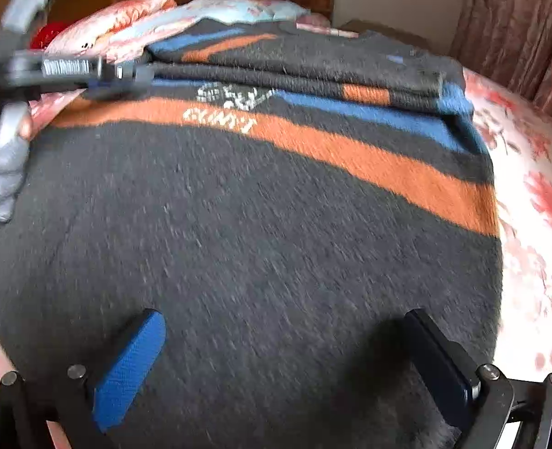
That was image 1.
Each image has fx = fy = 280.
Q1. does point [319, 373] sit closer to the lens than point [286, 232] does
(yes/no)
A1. Yes.

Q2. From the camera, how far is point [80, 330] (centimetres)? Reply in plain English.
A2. I'd say 10.5 centimetres.

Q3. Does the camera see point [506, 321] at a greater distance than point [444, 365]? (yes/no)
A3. Yes.

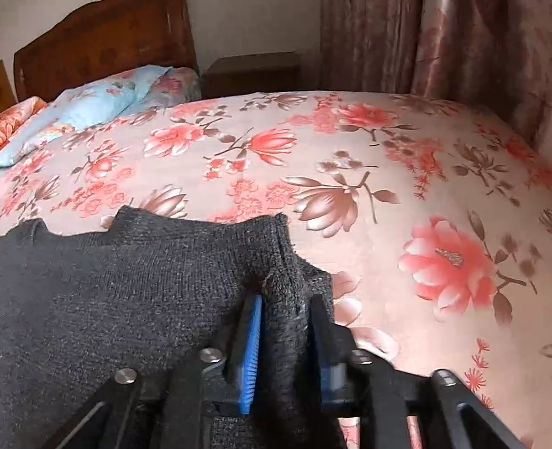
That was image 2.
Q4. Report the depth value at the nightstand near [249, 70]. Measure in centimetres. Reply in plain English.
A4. That's 123.3 centimetres.

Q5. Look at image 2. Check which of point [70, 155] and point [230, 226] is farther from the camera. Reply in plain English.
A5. Point [70, 155] is deeper.

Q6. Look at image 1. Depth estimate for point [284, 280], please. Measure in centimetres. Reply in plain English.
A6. The camera is 12.1 centimetres from point [284, 280].

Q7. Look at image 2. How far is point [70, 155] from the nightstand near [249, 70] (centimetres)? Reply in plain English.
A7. The distance is about 113.4 centimetres.

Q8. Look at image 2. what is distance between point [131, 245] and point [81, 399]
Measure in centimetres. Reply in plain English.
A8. Looks like 10.3 centimetres.

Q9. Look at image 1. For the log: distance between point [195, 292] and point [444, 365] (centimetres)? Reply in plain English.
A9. I get 10.3 centimetres.

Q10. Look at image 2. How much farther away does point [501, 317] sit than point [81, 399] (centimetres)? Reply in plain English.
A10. About 3.5 centimetres further away.

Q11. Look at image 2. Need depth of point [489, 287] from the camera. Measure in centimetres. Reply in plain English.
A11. Point [489, 287] sits about 14.3 centimetres away.

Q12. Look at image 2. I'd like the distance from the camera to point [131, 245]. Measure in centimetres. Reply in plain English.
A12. Around 16.7 centimetres.

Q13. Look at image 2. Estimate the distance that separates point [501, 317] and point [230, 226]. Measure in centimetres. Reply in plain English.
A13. It comes to 18.0 centimetres.

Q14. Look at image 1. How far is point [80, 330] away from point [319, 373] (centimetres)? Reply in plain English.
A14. Looks like 11.2 centimetres.

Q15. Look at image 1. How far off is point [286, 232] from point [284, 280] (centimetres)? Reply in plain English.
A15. 2.5 centimetres

